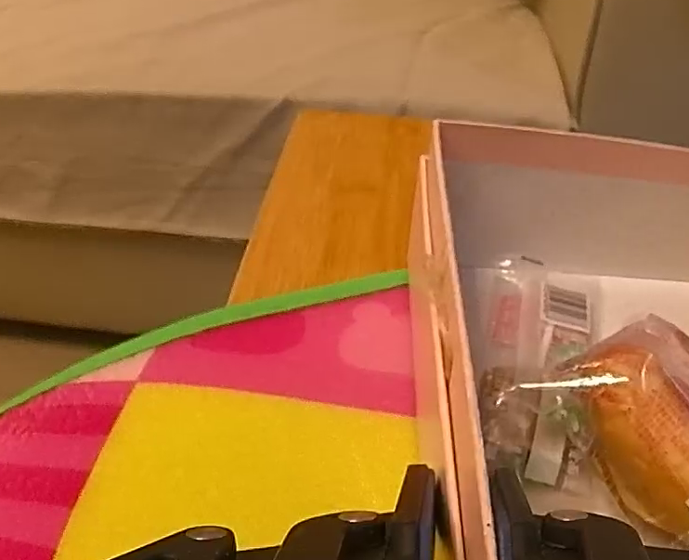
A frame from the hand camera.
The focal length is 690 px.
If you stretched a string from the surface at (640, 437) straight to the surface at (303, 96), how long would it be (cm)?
57.1cm
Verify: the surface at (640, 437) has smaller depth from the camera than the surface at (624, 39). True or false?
True
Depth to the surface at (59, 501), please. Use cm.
19.9cm
